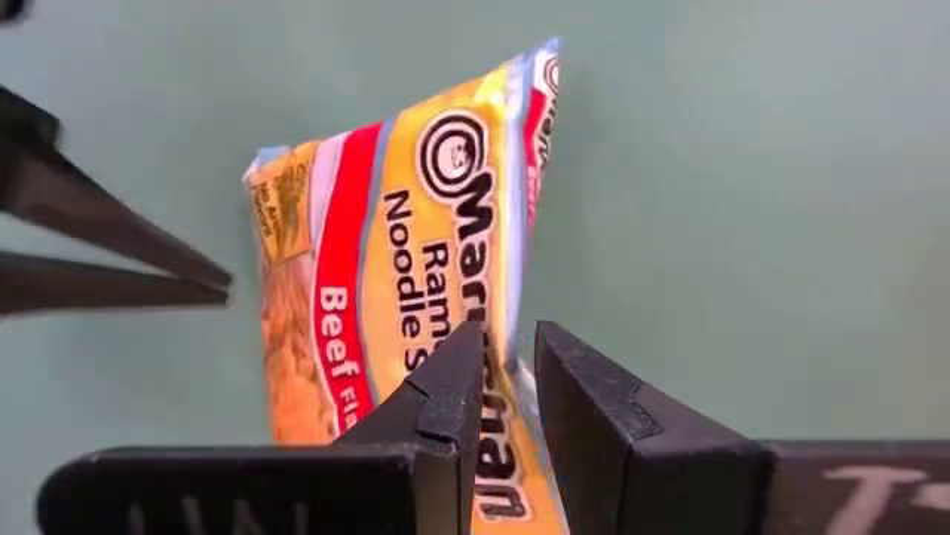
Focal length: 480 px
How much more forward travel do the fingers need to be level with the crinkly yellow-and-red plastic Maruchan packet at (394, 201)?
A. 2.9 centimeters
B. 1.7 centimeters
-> A. 2.9 centimeters
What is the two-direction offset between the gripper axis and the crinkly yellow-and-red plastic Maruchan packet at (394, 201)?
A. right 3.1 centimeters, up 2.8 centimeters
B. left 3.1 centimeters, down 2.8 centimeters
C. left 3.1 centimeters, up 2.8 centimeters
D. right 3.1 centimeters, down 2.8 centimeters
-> C. left 3.1 centimeters, up 2.8 centimeters
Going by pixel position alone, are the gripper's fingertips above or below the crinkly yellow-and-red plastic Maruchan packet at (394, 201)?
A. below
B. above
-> A. below
